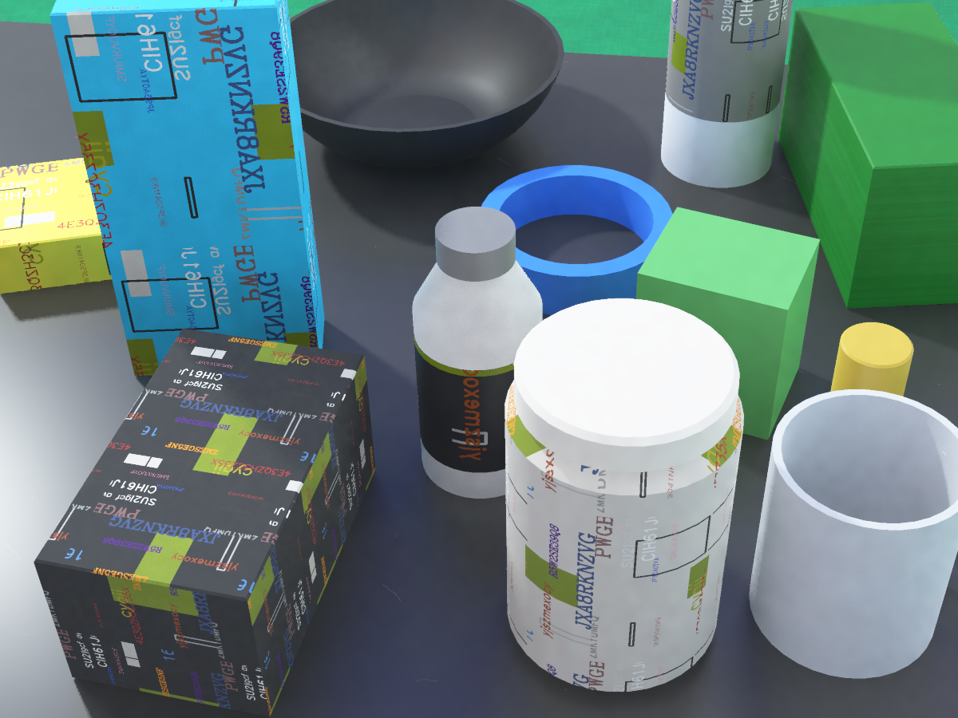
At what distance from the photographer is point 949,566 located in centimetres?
49.1

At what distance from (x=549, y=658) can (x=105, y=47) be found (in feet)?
0.926

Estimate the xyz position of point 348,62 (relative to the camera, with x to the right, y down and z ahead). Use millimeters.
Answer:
(-76, -173, 827)

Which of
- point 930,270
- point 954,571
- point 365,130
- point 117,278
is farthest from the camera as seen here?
point 365,130

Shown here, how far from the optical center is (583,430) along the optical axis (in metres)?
0.431

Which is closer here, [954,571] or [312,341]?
[954,571]

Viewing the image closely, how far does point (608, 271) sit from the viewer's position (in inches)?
25.97

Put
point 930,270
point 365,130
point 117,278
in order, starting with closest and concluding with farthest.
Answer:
1. point 117,278
2. point 930,270
3. point 365,130

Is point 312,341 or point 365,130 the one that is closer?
point 312,341

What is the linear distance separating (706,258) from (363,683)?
0.222m

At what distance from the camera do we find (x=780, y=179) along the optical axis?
75.8 centimetres

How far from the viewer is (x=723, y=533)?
1.565 ft

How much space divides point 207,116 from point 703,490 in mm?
252

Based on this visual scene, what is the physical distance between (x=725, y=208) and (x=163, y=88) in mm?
314

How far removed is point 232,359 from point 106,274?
0.573 feet

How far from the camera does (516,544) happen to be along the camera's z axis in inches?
19.13

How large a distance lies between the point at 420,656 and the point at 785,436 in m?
0.155

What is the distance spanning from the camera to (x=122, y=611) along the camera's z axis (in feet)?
1.584

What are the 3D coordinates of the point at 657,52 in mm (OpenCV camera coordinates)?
(277, -476, 2198)

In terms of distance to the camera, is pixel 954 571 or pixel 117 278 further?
pixel 117 278

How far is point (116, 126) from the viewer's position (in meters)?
0.561

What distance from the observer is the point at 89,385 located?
25.28 inches

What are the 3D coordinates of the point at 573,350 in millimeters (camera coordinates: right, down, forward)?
(31, -3, 459)
